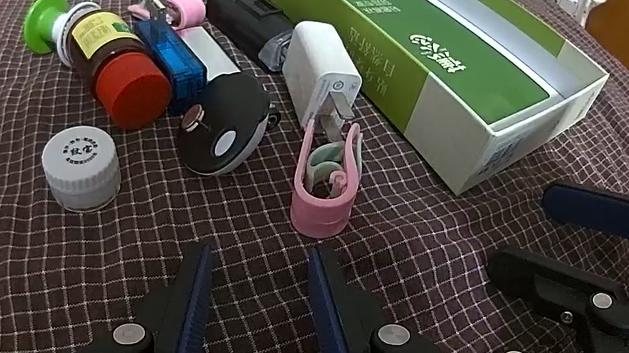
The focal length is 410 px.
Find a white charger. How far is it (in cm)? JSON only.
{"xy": [322, 78], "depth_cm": 15.5}
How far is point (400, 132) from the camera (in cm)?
17.7
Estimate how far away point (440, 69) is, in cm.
21.5
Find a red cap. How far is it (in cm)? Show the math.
Position in the image: (133, 90)
Edge pixels: (105, 108), (160, 71)
Size in pixels = √((160 − 105)² + (108 − 71)²) = 66 px
Actual size ≈ 2.6 cm
Distance = focal length × actual size / size in pixels = 410 × 2.6 / 66 = 16.2 cm
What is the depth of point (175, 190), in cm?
14.6
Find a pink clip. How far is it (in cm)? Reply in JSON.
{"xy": [189, 6], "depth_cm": 20.7}
